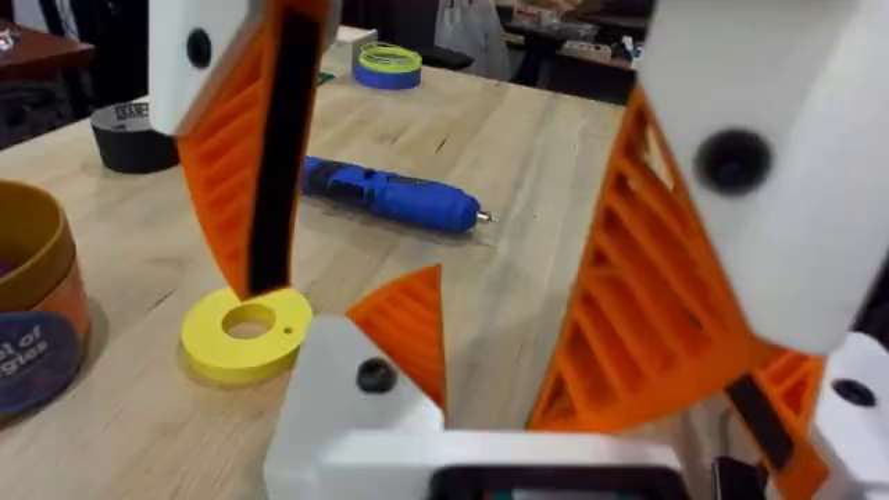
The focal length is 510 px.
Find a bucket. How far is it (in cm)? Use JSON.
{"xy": [35, 327], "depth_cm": 27.7}
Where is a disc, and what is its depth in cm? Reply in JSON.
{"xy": [247, 331], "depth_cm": 37.3}
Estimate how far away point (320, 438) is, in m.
0.095
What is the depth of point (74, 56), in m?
1.154
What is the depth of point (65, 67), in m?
1.145
